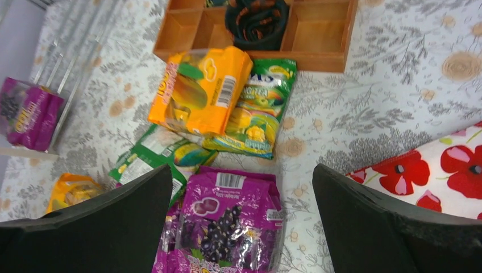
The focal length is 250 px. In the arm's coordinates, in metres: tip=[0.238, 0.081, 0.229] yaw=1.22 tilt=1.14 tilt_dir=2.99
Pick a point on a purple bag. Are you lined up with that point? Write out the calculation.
Purple bag: pixel (229, 230)
Where the gripper would land if lowered straight down: (305, 184)
Error right in the image ~ -0.088 m
Error up in the image ~ -0.059 m
Image right, in the arm's axes = (cos(yaw), sin(yaw)) = (cos(1.22), sin(1.22)) = (0.344, 0.939)
Image up, in the arm's axes = (-sin(yaw), cos(yaw)) = (-0.939, 0.344)
Move = error right * image right + error up * image up = -0.088 * (0.344, 0.939) + (-0.059) * (-0.939, 0.344) = (0.025, -0.103) m
Target = tip + move = (0.238, 0.081) + (0.025, -0.103) = (0.263, -0.022) m
Distance to move = sqrt(0.025**2 + (-0.103)**2) = 0.106 m
Lined up (within 0.02 m)? 0.106 >= 0.02, so no
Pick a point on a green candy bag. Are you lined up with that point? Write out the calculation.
Green candy bag: pixel (248, 139)
Where the gripper would land if lowered straight down: (305, 184)
Error right in the image ~ -0.074 m
Error up in the image ~ 0.066 m
Image right, in the arm's axes = (cos(yaw), sin(yaw)) = (cos(1.22), sin(1.22)) = (0.344, 0.939)
Image up, in the arm's axes = (-sin(yaw), cos(yaw)) = (-0.939, 0.344)
Move = error right * image right + error up * image up = -0.074 * (0.344, 0.939) + 0.066 * (-0.939, 0.344) = (-0.087, -0.047) m
Target = tip + move = (0.238, 0.081) + (-0.087, -0.047) = (0.151, 0.034) m
Distance to move = sqrt((-0.087)**2 + (-0.047)**2) = 0.099 m
Lined up (within 0.02 m)? 0.099 >= 0.02, so no
